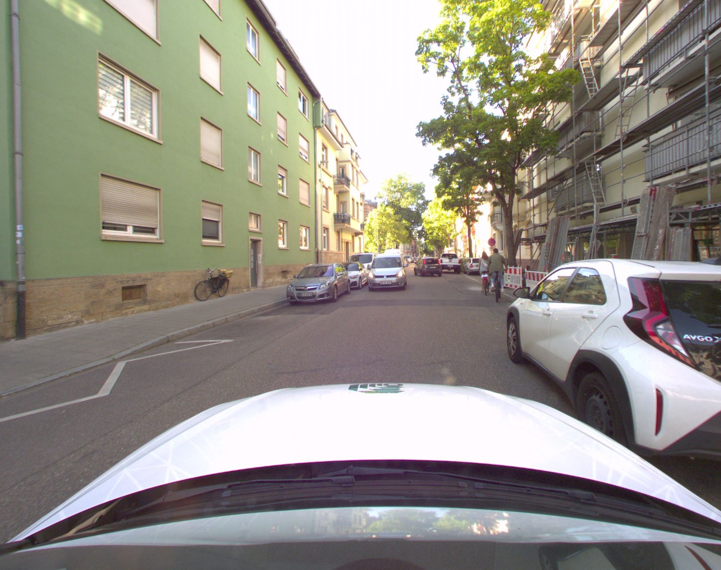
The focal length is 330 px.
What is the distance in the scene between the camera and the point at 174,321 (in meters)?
8.67

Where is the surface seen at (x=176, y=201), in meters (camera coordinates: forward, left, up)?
(10.72, 5.90, 2.68)

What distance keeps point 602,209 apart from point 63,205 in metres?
15.8

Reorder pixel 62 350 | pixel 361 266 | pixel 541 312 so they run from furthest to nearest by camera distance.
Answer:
1. pixel 361 266
2. pixel 62 350
3. pixel 541 312

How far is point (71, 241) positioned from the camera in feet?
25.1

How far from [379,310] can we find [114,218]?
740 centimetres

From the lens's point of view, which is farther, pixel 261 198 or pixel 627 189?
pixel 261 198

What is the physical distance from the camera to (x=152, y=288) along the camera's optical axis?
9.91 m

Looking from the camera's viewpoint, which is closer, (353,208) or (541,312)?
(541,312)

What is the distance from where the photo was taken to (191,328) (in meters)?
7.99

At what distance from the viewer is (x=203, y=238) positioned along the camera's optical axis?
487 inches

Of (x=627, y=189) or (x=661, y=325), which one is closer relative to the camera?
(x=661, y=325)

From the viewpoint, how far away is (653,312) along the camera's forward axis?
7.22 ft

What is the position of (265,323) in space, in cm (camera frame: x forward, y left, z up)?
(862, 238, -93)

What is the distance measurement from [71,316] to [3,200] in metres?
2.63

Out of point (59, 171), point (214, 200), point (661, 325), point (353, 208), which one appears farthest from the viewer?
point (353, 208)

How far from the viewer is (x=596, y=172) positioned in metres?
12.3

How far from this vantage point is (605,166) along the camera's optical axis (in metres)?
12.6

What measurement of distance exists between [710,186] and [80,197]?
1390 cm

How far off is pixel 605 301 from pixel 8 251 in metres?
9.65

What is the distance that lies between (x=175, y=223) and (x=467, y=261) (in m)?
26.1

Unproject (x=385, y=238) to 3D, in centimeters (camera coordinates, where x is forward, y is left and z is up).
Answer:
(5898, -452, 832)

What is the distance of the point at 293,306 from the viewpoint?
11.7m
